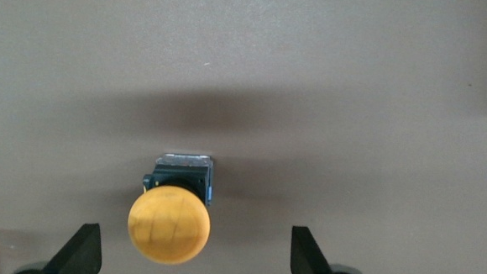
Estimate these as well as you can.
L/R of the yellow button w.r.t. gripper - Left.
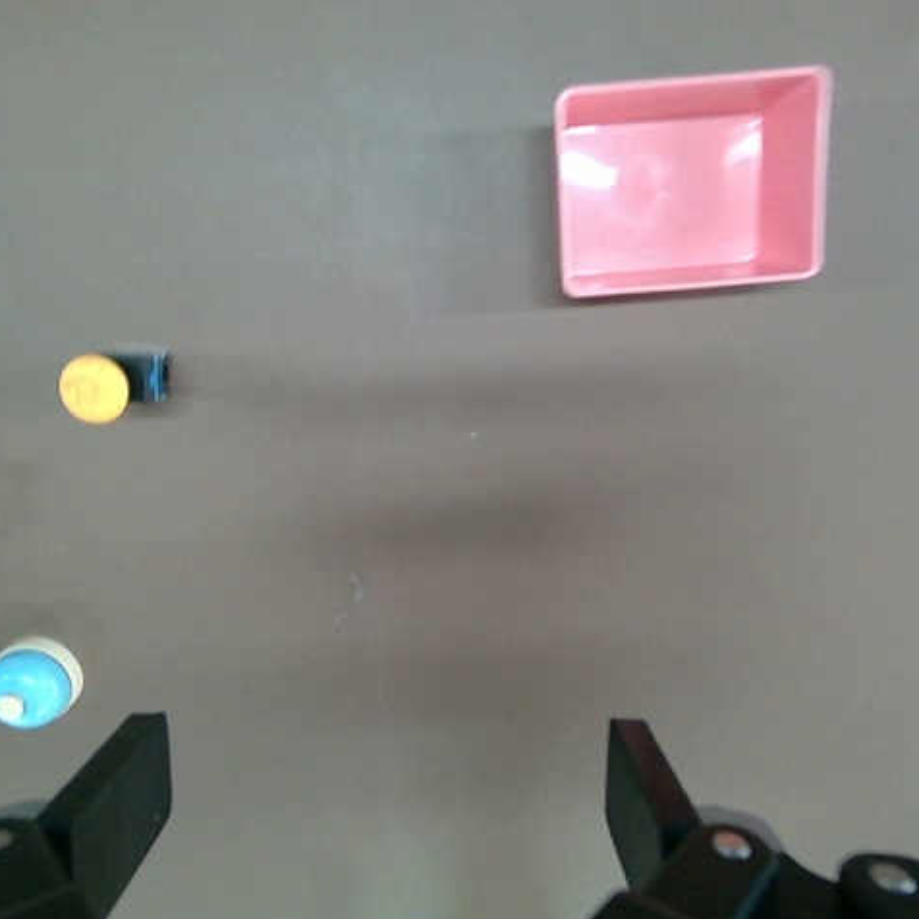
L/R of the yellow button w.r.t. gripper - Left.
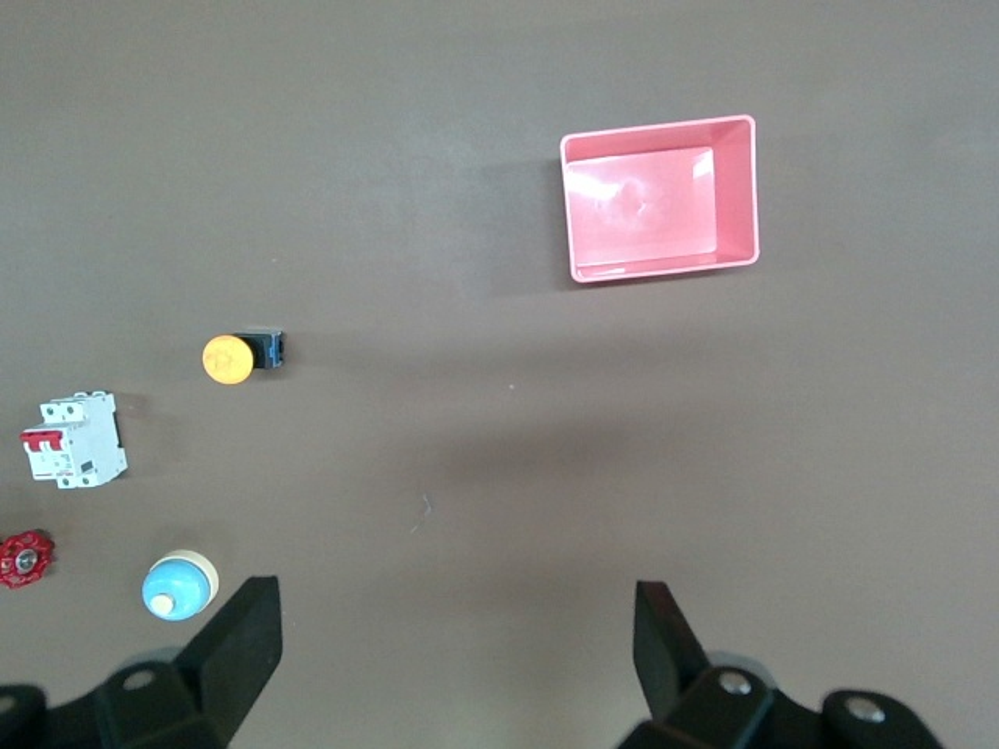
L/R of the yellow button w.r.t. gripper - Left.
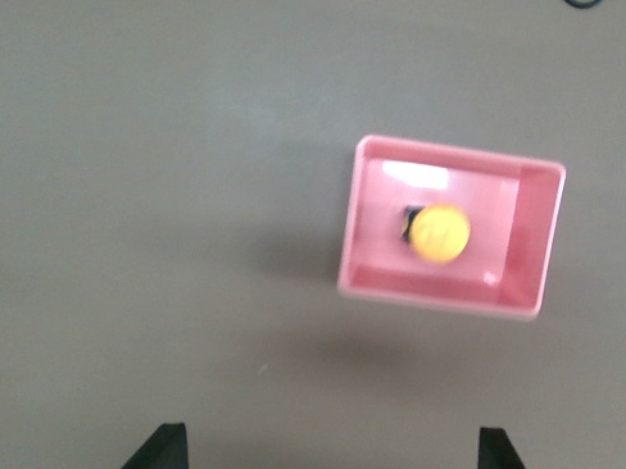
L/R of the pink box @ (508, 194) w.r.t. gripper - Right.
